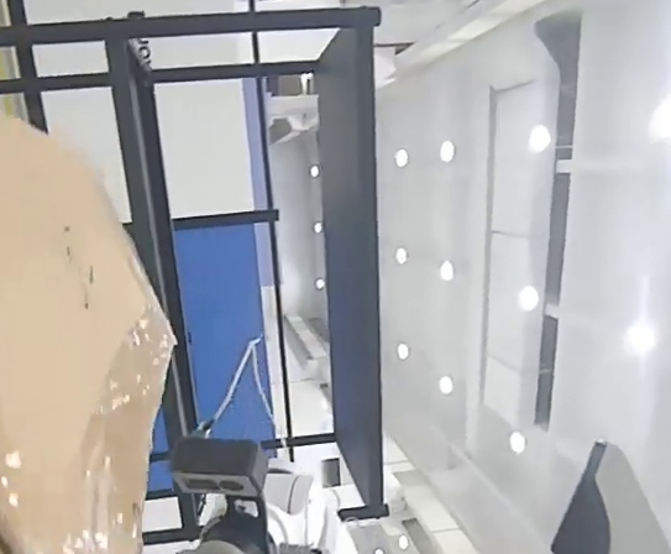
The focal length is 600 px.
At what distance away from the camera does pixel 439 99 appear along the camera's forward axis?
21.212 feet

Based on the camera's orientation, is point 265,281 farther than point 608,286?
No

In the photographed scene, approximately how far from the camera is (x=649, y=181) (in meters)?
4.735

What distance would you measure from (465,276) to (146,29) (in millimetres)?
5676

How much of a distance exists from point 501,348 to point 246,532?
5.731 metres

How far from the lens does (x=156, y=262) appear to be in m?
0.899

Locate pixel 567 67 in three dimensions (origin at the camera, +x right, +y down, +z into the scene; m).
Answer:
(1.861, -1.648, 5.292)

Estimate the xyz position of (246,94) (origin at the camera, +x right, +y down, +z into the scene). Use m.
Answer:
(-0.420, -0.835, 3.007)

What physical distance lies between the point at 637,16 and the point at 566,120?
2.697 ft

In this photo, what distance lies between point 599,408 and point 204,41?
413.4cm

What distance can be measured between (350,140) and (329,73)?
0.505 ft

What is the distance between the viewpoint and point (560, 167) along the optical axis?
5.354 meters

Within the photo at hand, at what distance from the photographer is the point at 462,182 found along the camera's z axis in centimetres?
626.7

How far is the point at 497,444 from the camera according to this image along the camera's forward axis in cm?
598.9

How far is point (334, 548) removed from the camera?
0.506 metres

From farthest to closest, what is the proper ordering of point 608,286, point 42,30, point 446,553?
point 446,553
point 608,286
point 42,30

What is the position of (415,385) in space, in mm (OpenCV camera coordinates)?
(949, 1250, 6935)

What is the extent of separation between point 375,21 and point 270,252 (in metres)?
2.299

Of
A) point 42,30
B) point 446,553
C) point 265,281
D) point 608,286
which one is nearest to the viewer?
point 42,30

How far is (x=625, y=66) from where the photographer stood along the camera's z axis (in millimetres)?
4923

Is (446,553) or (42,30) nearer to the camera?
(42,30)

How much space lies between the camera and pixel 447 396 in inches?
257.76

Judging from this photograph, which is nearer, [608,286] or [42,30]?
[42,30]
